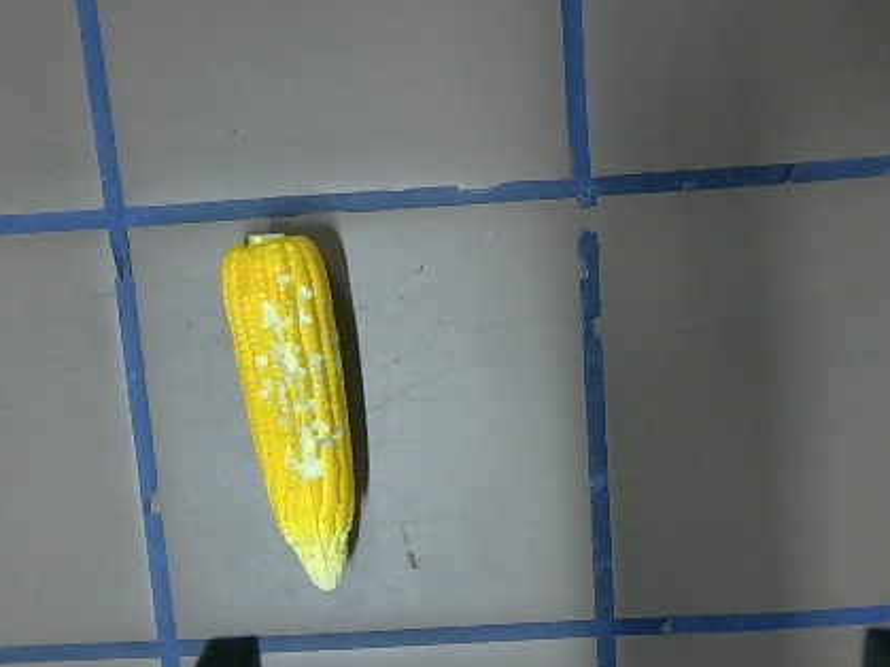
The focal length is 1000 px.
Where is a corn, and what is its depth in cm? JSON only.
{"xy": [275, 287], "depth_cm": 46.0}
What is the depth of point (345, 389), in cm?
51.5
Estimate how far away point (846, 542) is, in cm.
52.5
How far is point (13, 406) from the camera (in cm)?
52.2
